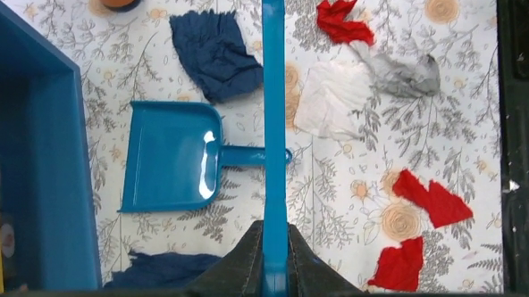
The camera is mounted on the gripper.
the blue brush @ <273, 105> separation from fingertips:
5.4 centimeters
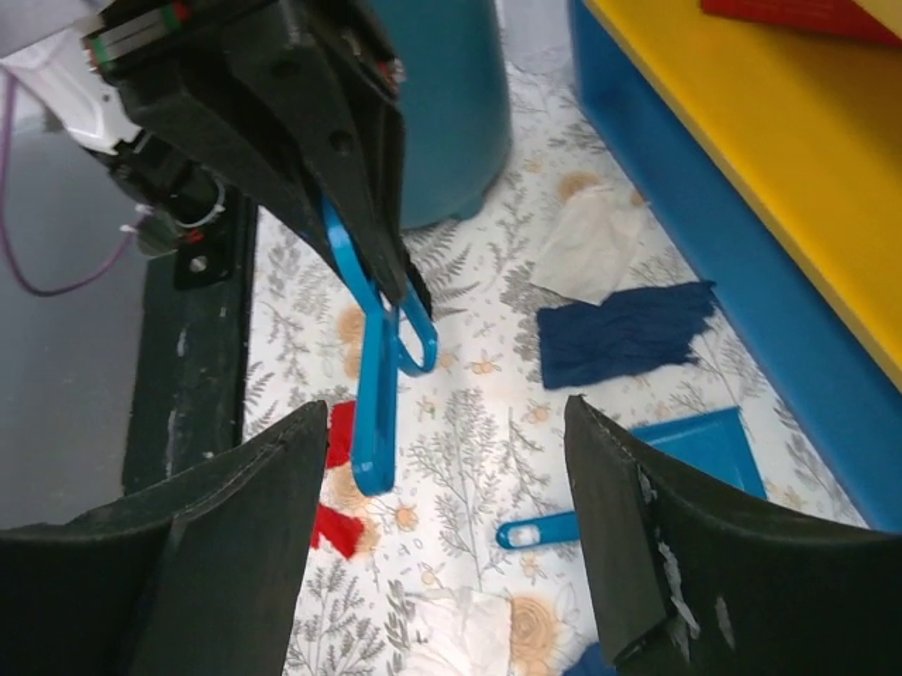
the brush @ <374, 366> separation from fingertips:
5.7 centimeters
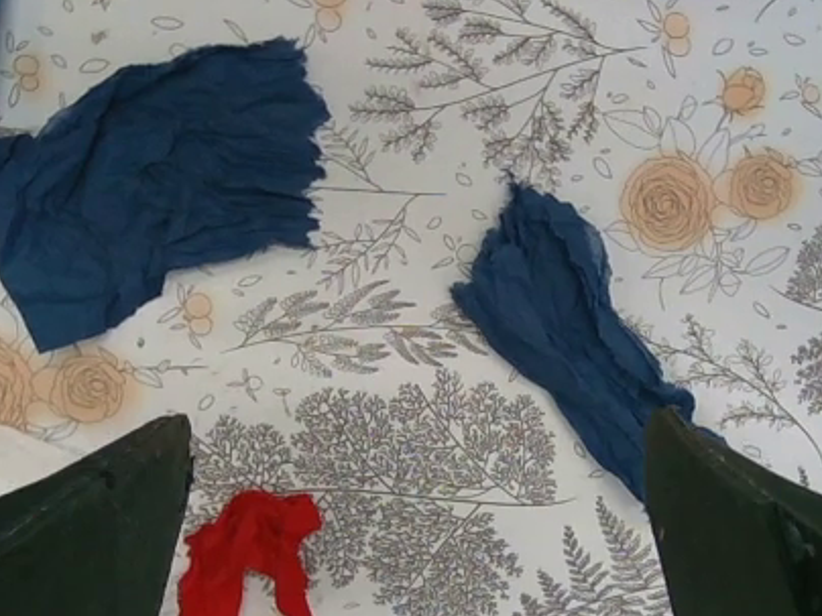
the red scrap @ <245, 558> separation from fingertips:
18.2 centimeters
